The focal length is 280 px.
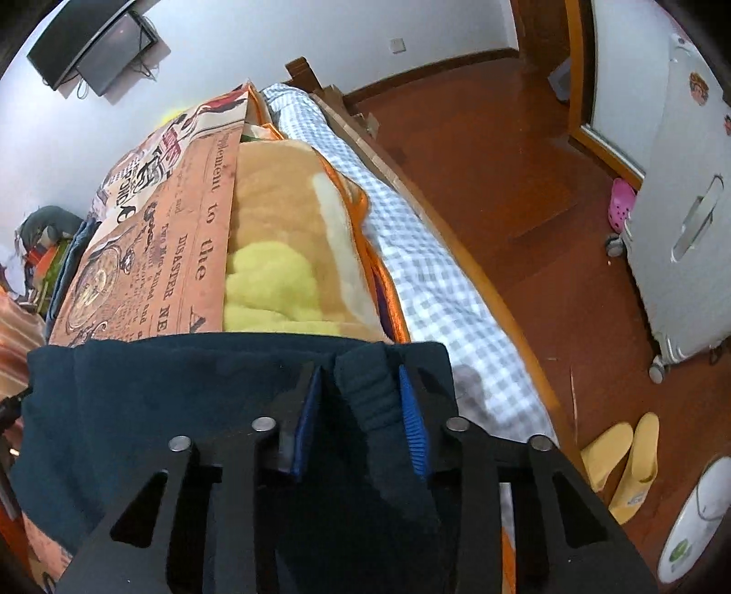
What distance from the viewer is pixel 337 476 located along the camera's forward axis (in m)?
0.085

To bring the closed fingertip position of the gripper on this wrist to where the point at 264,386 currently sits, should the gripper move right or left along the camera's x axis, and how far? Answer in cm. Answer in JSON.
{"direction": "left", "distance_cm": 3.9}

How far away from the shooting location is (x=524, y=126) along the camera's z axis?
79.4 centimetres

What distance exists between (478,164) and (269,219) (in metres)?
0.860

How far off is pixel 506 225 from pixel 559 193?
23.6cm

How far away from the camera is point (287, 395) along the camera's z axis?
8.5cm

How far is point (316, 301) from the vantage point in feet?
0.555

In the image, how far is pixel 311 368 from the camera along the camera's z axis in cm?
9.9

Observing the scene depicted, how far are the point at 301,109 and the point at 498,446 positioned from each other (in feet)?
1.953

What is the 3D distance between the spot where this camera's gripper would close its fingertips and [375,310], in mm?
67

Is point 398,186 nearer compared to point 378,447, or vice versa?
point 378,447

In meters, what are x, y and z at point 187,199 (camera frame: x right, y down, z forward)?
(-0.155, -0.095, 0.213)

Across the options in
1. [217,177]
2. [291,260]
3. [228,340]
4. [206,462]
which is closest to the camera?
[206,462]

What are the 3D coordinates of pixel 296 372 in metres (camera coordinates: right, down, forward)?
(-0.024, 0.028, 0.109)

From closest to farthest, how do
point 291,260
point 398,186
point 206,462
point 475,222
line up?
point 206,462 → point 291,260 → point 398,186 → point 475,222

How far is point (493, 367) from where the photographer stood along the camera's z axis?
0.174 meters

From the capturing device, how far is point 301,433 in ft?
0.232

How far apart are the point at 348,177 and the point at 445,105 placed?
1.108 metres

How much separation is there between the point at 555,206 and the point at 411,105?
2.842 ft

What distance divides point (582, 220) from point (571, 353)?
38.8 cm

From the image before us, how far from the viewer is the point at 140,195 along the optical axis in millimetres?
345

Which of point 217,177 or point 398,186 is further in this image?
point 398,186

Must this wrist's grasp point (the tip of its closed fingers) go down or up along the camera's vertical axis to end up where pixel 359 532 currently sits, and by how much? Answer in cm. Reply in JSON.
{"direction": "down", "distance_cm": 4.2}

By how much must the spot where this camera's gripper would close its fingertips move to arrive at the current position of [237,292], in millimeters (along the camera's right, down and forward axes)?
(-72, -43, 28)

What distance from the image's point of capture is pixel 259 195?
0.671 feet

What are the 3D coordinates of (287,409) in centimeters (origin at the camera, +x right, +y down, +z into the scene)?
(-2.1, 3.2, 7.9)

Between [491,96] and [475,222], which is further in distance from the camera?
[491,96]
